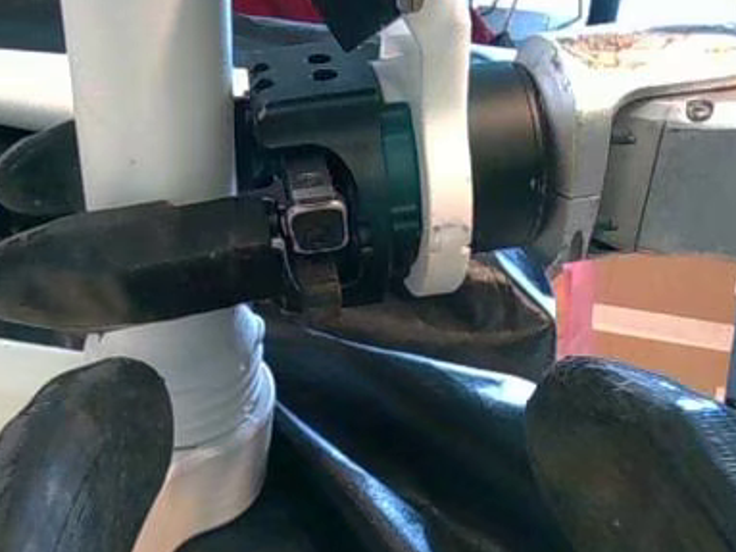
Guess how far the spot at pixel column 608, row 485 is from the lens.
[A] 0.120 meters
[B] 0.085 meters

B

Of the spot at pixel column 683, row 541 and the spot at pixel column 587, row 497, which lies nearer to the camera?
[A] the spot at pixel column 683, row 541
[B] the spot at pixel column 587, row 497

A

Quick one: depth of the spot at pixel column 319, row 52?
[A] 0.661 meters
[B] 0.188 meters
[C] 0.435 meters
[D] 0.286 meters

B

